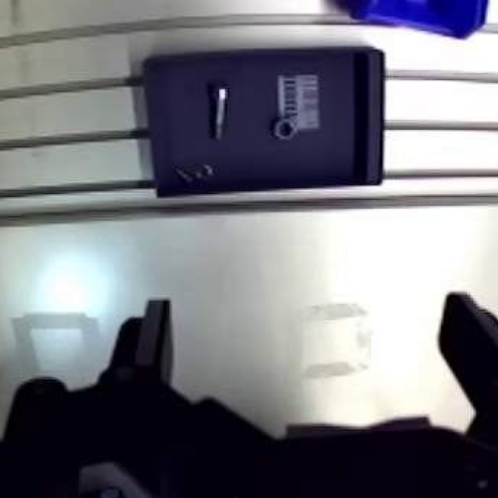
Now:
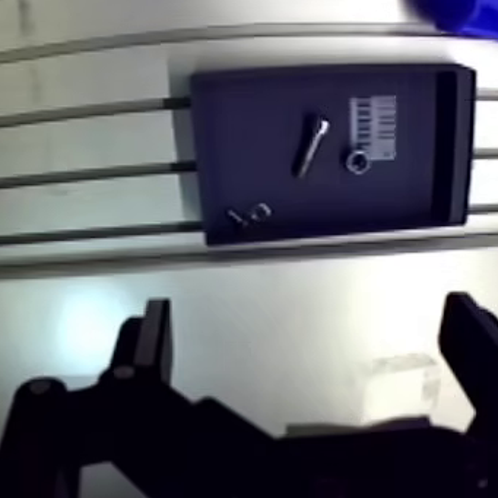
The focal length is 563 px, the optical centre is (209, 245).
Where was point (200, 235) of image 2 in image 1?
[153, 191]
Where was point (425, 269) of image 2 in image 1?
[353, 225]
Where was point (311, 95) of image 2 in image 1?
[245, 74]
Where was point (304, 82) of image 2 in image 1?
[239, 63]
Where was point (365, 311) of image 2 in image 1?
[298, 261]
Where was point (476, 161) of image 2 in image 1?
[391, 131]
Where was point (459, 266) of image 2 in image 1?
[384, 224]
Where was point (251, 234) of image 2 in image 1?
[195, 188]
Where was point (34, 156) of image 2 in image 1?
[20, 124]
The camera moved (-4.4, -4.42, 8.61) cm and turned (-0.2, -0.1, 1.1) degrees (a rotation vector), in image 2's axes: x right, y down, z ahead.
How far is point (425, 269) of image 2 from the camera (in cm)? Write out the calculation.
Same point in image 1: (353, 225)
Lens distortion: too large to triangulate
Depth ≈ 45.3 cm
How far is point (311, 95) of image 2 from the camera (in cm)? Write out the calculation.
Same point in image 1: (245, 74)
Lens distortion: too large to triangulate
Depth ≈ 39.4 cm
